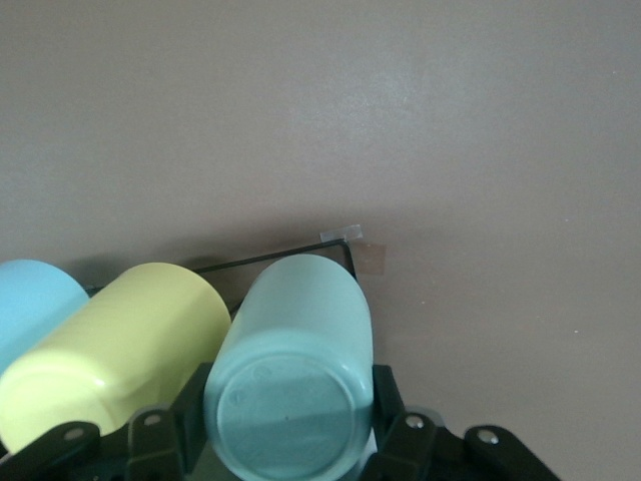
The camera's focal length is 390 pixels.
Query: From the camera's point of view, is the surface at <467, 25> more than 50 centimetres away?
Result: No
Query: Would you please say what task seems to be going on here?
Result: Possibly handling or sorting cups
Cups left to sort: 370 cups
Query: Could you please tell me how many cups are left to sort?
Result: 370 cups
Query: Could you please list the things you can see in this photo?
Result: Three plastic cups, black gripper parts with screws, a thin black frame, pieces of clear tape and a plain greyish surface.
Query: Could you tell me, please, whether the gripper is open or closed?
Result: It looks open
